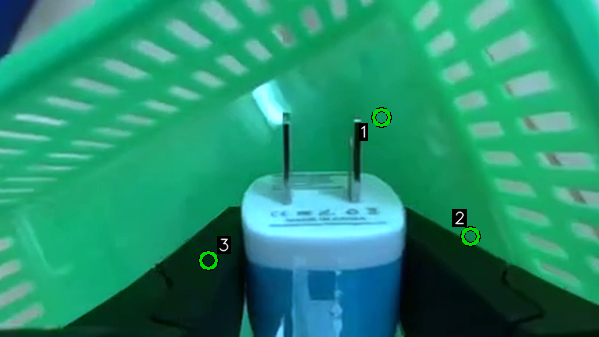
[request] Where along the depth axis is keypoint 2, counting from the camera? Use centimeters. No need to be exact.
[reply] 13 centimeters
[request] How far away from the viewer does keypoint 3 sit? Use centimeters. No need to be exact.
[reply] 8 centimeters
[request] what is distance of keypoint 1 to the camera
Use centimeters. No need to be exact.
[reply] 13 centimeters
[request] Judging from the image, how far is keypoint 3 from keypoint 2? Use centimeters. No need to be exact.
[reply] 8 centimeters
